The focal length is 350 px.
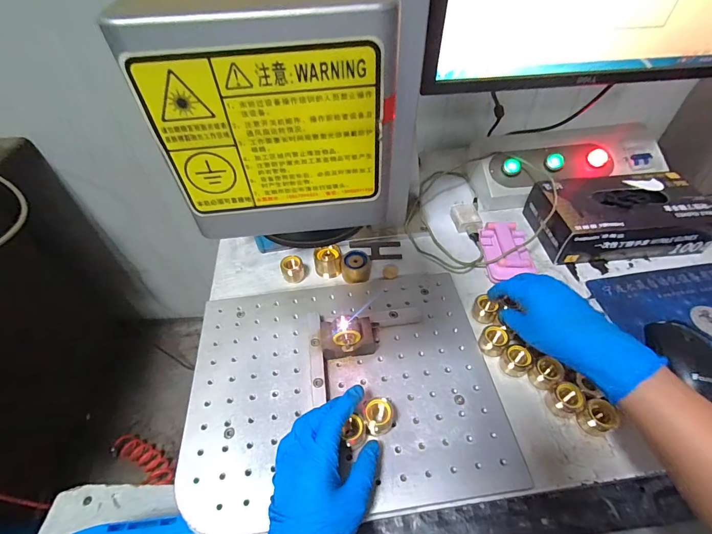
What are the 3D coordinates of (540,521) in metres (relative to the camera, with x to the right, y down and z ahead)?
(0.192, 0.265, 0.367)

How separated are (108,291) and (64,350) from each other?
19.5cm

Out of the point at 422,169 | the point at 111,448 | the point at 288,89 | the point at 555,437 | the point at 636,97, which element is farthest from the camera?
the point at 111,448

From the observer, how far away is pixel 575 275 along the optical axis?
1.651 ft

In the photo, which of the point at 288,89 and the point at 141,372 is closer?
the point at 288,89

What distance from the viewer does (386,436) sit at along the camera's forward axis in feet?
1.194

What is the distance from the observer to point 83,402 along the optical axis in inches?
37.69

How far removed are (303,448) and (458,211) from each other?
41.4 cm

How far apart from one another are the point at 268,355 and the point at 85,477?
3.069 ft

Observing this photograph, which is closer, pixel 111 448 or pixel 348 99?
pixel 348 99

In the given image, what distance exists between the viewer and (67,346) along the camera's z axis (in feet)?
3.011

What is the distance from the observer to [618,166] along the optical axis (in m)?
0.599

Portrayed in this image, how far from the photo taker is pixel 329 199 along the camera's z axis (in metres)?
0.168

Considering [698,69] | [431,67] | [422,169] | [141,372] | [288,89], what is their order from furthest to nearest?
[141,372], [422,169], [698,69], [431,67], [288,89]

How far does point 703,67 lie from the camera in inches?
18.52

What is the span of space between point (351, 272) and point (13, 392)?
0.834 m

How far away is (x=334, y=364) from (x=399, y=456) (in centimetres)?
11.9

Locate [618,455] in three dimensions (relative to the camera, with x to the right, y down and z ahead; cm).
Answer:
(26.2, 18.8, 35.3)

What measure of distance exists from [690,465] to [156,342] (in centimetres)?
131.0

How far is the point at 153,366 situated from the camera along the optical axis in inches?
46.18

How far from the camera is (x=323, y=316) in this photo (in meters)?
0.461

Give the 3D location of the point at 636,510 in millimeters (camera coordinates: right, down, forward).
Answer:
(295, 256, 371)

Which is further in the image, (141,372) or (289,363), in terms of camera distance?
(141,372)
